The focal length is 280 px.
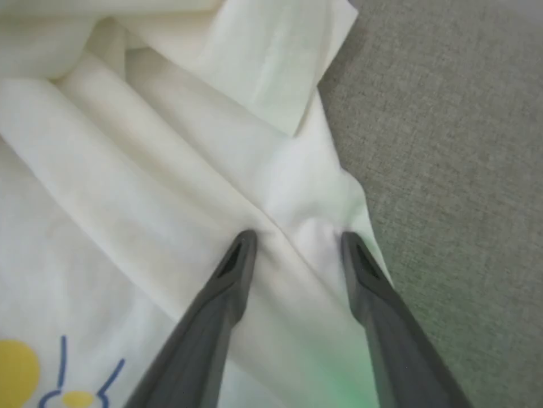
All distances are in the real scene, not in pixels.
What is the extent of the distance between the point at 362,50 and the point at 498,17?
6.9 centimetres

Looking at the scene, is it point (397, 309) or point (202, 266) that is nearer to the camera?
point (397, 309)

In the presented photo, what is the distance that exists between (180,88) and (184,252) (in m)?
0.060

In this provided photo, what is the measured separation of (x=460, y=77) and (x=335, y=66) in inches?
2.07

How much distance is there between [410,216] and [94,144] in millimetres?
111

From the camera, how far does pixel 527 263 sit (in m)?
0.097

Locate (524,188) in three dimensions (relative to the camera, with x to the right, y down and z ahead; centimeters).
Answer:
(10.0, -0.6, 10.1)

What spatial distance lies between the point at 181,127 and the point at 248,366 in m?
0.087

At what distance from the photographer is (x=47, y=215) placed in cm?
10.5

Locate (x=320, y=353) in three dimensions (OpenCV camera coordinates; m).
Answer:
(0.017, 0.052, 0.096)

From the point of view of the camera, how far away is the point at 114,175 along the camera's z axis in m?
0.098

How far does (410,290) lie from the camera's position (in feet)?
0.308

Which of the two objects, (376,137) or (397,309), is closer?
(397,309)

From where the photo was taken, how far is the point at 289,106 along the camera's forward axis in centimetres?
10.0

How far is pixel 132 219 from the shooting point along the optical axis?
99mm

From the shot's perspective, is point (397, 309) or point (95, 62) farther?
point (95, 62)

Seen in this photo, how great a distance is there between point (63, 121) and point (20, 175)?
0.029 m

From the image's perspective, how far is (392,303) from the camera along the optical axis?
7.5 centimetres

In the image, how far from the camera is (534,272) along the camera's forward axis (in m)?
0.097

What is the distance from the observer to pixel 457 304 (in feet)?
0.308

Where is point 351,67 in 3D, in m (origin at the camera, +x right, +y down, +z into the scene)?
(0.030, -0.052, 0.104)
